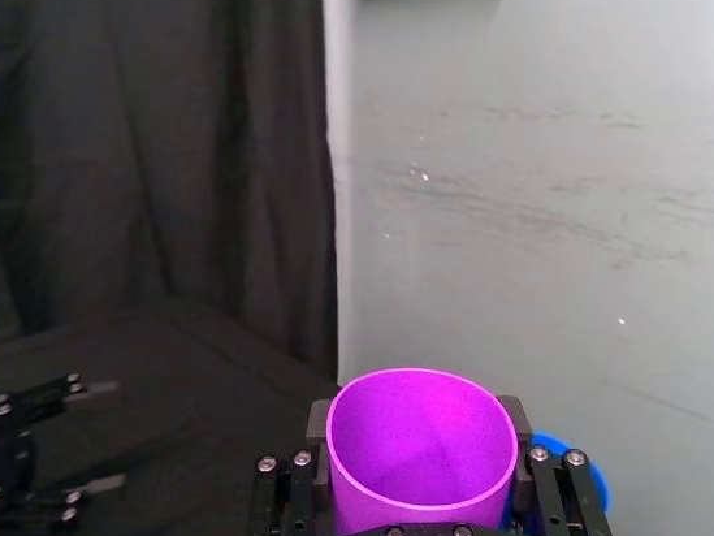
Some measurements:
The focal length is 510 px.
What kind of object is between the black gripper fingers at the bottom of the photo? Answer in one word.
Cup
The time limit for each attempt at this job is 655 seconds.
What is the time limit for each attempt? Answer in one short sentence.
The time limit for each attempt is 655 seconds.
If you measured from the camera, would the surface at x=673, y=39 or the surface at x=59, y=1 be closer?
the surface at x=673, y=39
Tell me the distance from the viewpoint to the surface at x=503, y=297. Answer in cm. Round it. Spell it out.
seventy-five centimetres
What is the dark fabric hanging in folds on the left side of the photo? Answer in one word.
Curtain
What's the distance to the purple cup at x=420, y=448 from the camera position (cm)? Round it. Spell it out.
seventeen centimetres
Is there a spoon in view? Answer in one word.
No
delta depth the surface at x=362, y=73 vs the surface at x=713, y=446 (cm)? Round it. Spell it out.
twenty-six centimetres
